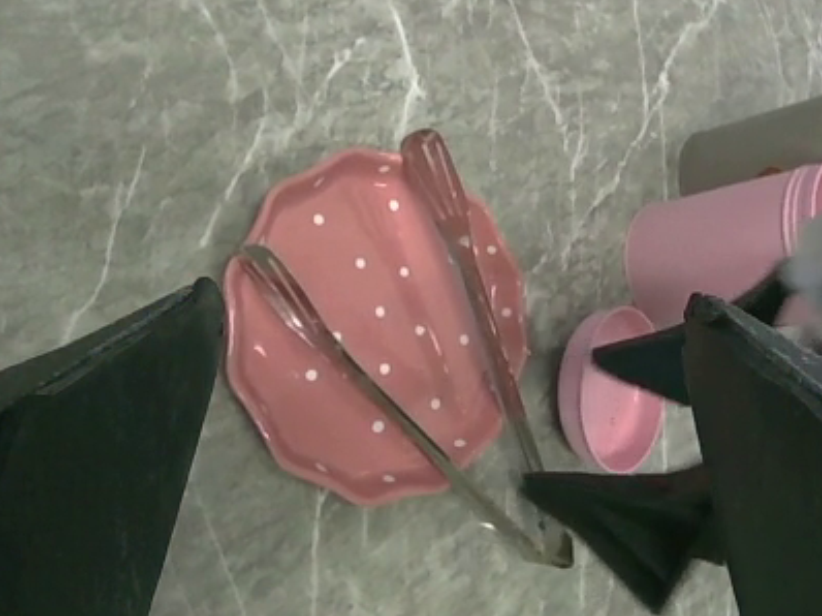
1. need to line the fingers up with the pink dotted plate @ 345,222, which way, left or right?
Going by the photo, left.
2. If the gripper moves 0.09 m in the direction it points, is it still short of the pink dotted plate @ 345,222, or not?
Yep.
